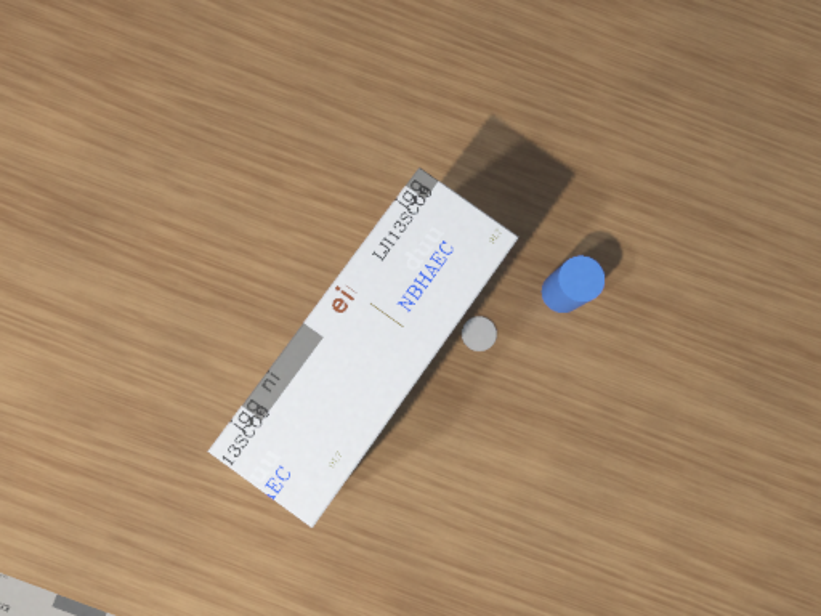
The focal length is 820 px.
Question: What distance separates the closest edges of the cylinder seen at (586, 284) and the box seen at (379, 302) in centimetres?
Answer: 3.4 centimeters

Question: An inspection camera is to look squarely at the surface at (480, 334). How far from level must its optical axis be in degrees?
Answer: 90°

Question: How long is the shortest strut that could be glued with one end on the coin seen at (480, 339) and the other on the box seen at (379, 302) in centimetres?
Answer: 0.5 centimeters

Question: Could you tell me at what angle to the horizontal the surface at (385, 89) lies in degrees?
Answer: 0°

